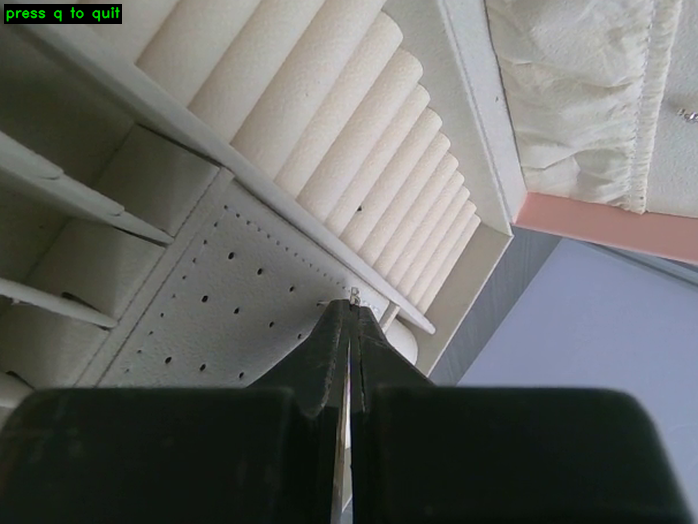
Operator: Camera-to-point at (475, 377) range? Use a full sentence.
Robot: The distance from the camera to the point at (475, 377) is 24.3 in.
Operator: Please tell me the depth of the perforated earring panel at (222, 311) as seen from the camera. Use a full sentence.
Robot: The perforated earring panel at (222, 311) sits 4.4 in from the camera.
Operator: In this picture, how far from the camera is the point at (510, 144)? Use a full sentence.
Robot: Seen from the camera, the point at (510, 144) lies at a depth of 7.4 in.
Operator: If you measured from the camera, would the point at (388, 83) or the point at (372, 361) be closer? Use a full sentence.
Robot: Between the point at (388, 83) and the point at (372, 361), the lens is nearest to the point at (372, 361).
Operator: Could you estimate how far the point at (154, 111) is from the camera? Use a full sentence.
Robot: The z-distance from the camera to the point at (154, 111) is 3.1 in.
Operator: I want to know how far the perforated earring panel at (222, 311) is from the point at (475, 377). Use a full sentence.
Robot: Between the perforated earring panel at (222, 311) and the point at (475, 377), the distance is 22.2 in.
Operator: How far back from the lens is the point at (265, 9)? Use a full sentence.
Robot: Judging by eye, the point at (265, 9) is 3.7 in from the camera.
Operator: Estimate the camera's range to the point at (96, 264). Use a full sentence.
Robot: Looking through the camera, the point at (96, 264) is about 3.8 in away.
